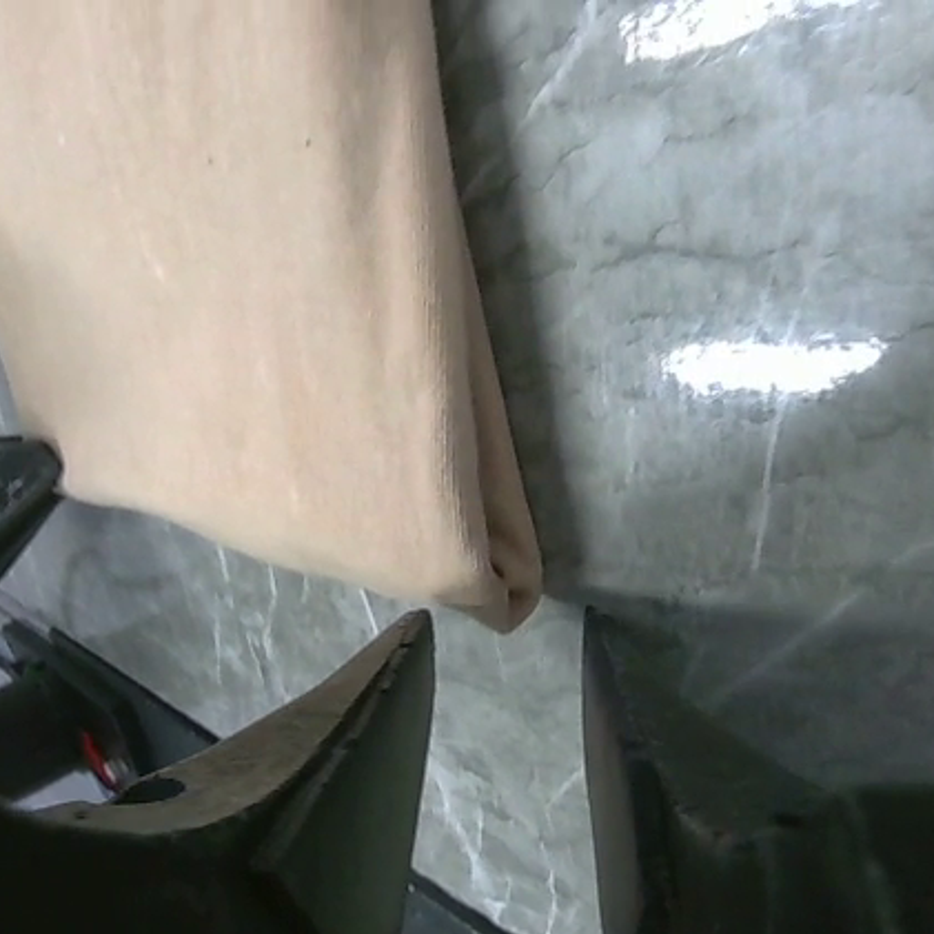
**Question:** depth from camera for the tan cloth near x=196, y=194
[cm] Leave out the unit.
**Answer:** 16.8

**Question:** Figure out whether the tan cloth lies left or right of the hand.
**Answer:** left

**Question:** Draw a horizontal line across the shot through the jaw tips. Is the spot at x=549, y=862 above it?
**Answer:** no

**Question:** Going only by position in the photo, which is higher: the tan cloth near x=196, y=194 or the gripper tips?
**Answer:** the tan cloth near x=196, y=194

